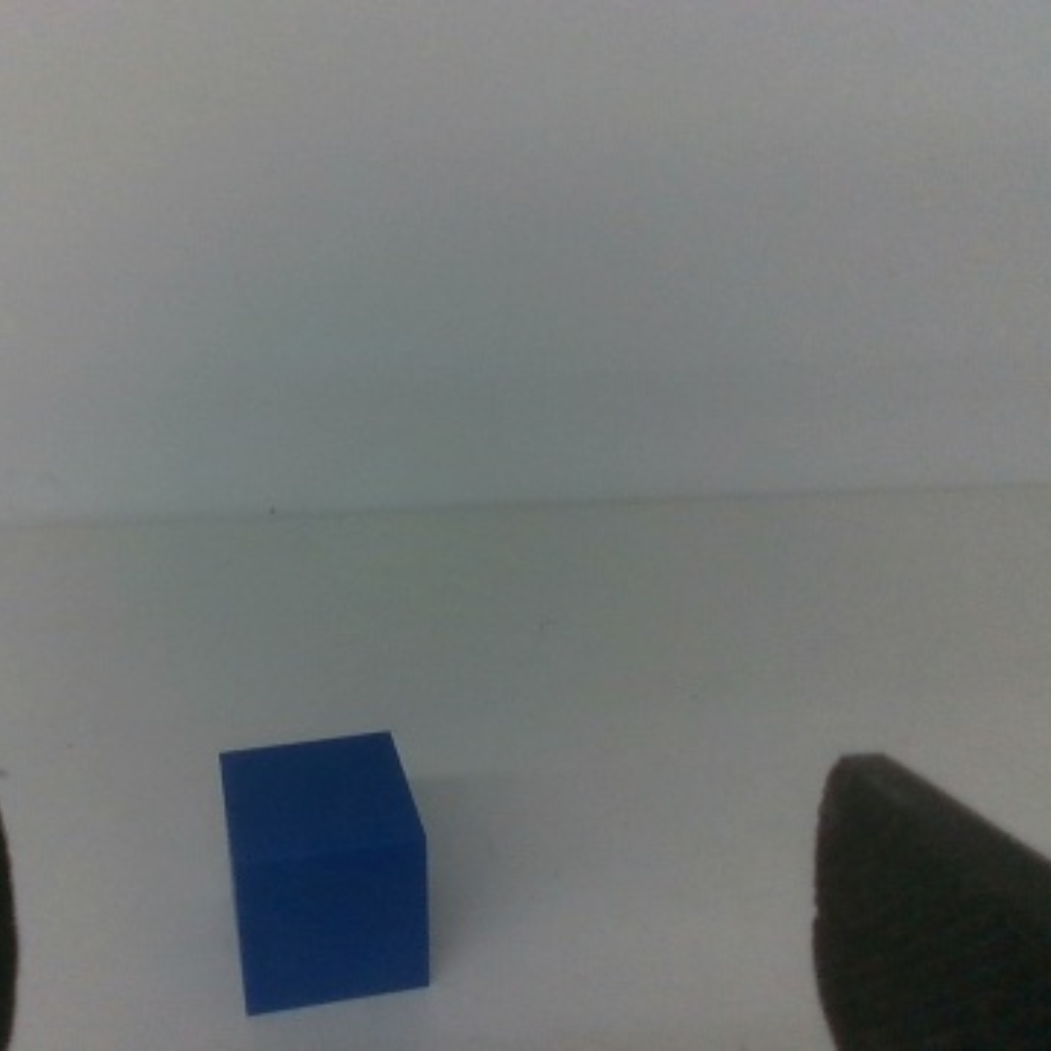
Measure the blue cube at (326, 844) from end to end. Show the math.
Real size: about 6.6 cm
Edges: (315, 743), (343, 995)
Size in pixels = sqrt((343 - 315)^2 + (995 - 743)^2) = 254 px
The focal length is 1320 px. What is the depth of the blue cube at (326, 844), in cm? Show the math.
Distance = focal length * real size / size in pixels = 1320 * 6.6 / 254 = 34.3 cm
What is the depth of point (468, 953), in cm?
36.9
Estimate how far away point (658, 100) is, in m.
0.556
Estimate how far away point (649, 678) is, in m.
0.497
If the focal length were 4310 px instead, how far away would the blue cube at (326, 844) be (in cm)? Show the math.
Distance = focal length * real size / size in pixels = 4310 * 6.6 / 254 = 112.0 cm
